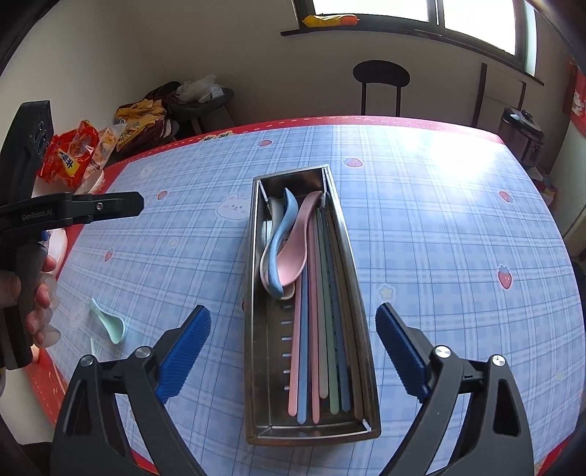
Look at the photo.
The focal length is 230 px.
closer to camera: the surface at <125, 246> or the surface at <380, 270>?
surface at <380, 270>

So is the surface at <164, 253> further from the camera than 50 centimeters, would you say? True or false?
False

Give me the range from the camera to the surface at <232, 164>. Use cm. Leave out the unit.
38.6

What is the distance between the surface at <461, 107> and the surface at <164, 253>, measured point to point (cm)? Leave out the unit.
147.4

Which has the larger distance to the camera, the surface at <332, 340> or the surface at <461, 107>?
surface at <461, 107>

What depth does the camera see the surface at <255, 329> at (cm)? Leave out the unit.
17.7

